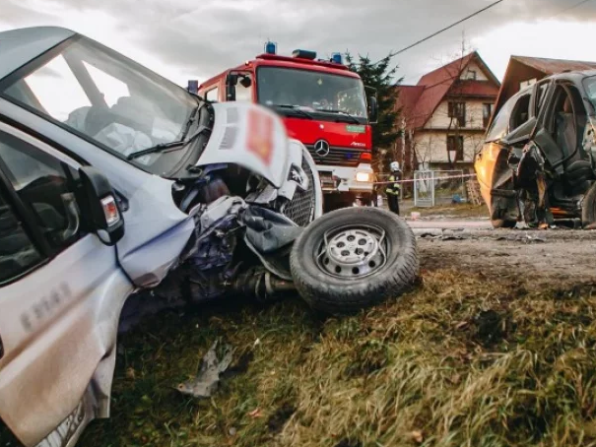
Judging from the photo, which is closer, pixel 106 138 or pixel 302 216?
pixel 106 138

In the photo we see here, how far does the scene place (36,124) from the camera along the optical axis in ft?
9.80

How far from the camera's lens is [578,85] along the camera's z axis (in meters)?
5.97

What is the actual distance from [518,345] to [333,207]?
8.52m

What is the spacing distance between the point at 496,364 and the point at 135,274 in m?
1.85

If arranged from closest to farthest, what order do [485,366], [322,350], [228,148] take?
1. [485,366]
2. [322,350]
3. [228,148]

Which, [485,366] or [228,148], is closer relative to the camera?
[485,366]

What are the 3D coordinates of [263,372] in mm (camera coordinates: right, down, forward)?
(-187, 812, 3088)

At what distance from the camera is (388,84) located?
92.6 ft

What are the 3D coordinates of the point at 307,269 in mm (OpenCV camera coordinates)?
(57, 260, 3222)

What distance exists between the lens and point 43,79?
3299 millimetres

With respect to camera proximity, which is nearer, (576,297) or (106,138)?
(576,297)

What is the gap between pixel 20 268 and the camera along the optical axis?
2477 mm

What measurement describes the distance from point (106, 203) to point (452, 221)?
12.7m

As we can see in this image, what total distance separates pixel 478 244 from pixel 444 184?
78.0 ft

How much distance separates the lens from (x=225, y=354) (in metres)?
3.35

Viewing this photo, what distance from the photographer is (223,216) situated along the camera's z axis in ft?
11.0

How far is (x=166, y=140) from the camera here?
145 inches

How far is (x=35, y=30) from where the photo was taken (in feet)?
12.8

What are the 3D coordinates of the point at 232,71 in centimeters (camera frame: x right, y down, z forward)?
(-108, -252, 947)

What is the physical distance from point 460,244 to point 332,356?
2.35 m

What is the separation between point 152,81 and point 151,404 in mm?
2390

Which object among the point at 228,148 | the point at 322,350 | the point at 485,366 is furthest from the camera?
the point at 228,148
